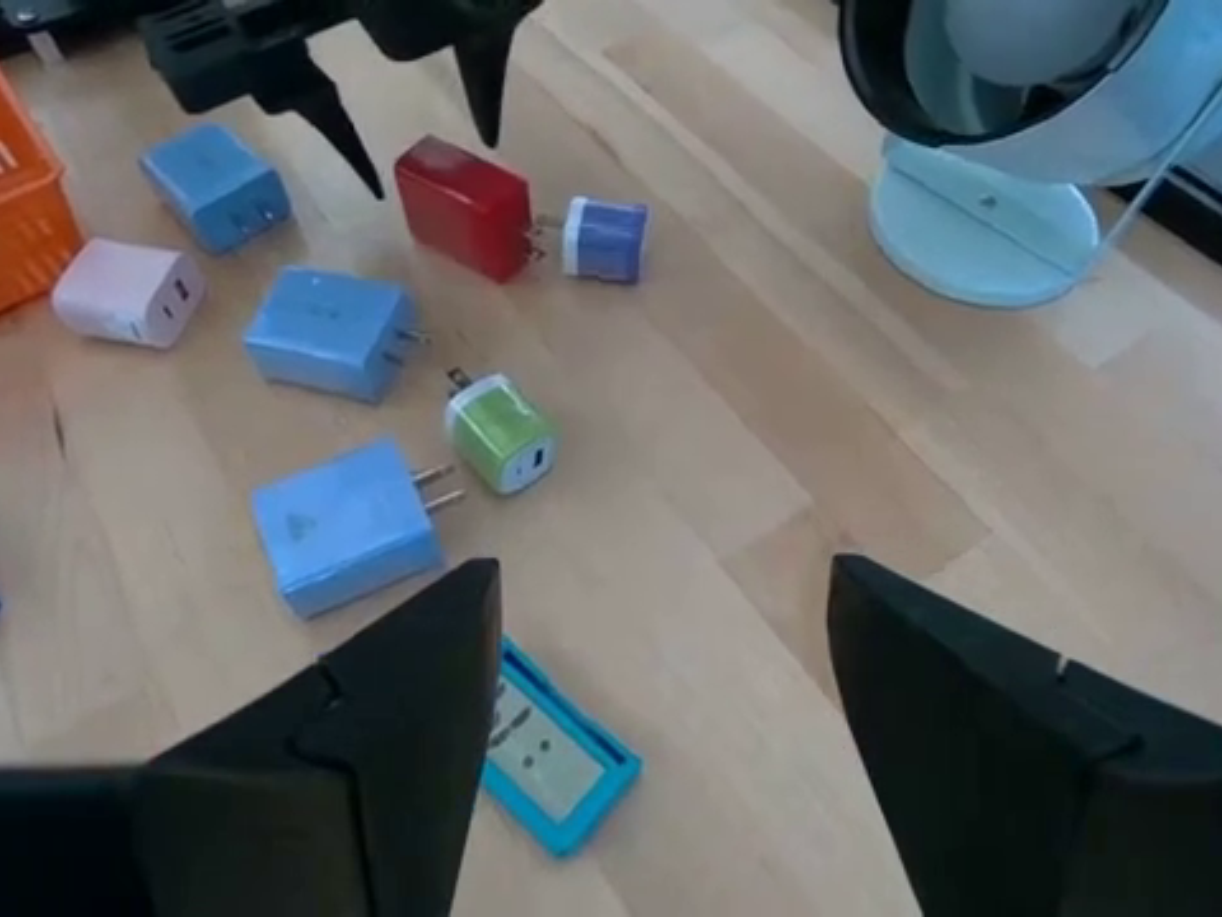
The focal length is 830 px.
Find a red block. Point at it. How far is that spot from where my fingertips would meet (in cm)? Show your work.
Where the fingertips would meet: at (675, 594), depth ≈ 10.9 cm
Red block: at (464, 199), depth ≈ 36.0 cm
Forward = object depth - fingertip depth = 36.0 - 10.9 = 25.1 cm
Right of the fingertips ≈ -6.7 cm
Down from the fingertips ≈ -12.8 cm
Total distance = √(forward² + right² + down²) = √(25.1² + (-6.7)² + (-12.8)²) = 29.0 cm
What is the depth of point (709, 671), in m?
0.28
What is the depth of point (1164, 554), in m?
0.31
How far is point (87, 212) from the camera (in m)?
0.41
